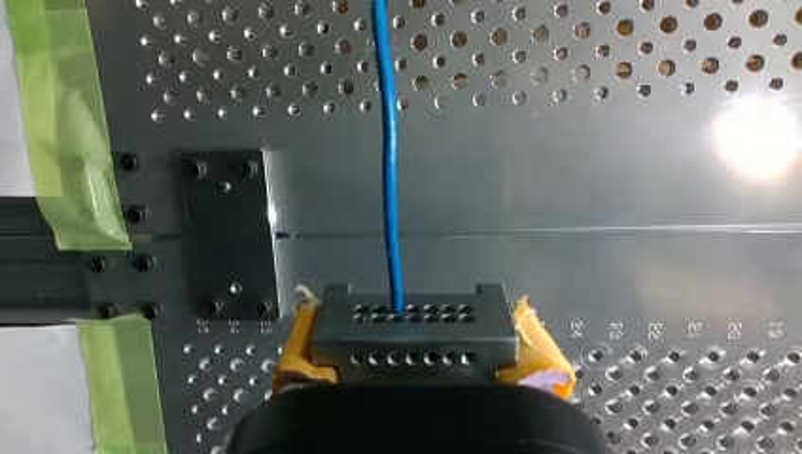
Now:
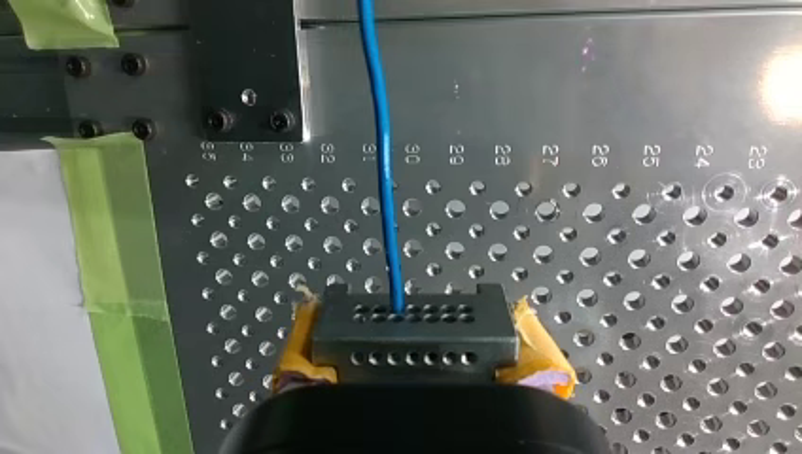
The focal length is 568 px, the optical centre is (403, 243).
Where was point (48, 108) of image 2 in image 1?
[70, 291]
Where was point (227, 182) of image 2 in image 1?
[218, 350]
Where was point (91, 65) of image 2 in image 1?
[109, 263]
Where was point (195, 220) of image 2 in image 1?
[191, 379]
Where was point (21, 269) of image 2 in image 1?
[41, 420]
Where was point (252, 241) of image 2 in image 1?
[237, 394]
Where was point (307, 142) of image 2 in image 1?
[282, 319]
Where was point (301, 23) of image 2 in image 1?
[277, 235]
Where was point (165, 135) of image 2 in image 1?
[168, 314]
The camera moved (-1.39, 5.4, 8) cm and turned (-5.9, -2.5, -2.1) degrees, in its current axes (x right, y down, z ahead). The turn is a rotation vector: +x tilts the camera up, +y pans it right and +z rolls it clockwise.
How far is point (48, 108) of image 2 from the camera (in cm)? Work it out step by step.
Same point in image 1: (70, 291)
Lens distortion: small
With the camera's turn undone = (70, 291) rotated by (5.9, 2.5, 2.1) degrees = (103, 220)
Parallax in y = 220 − 108 = 112 px
Pixels from centre = 220 − 243 = -23 px
Depth = (focal length × move down − pixels from centre × move ahead) / parallax = (568 × 5.4 − (-23) × 8) / 112 = (3067.2 − (-184)) / 112 = 3251.2 / 112 = 29.0 cm
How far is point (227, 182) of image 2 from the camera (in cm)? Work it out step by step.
Same point in image 1: (218, 350)
Lens distortion: small
With the camera's turn undone = (218, 350) rotated by (5.9, 2.5, 2.1) degrees = (245, 283)
Parallax in y = 283 − 182 = 101 px
Pixels from centre = 283 − 243 = 40 px
Depth = (focal length × move down − pixels from centre × move ahead) / parallax = (568 × 5.4 − 40 × 8) / 101 = (3067.2 − 320) / 101 = 2747.2 / 101 = 27.2 cm
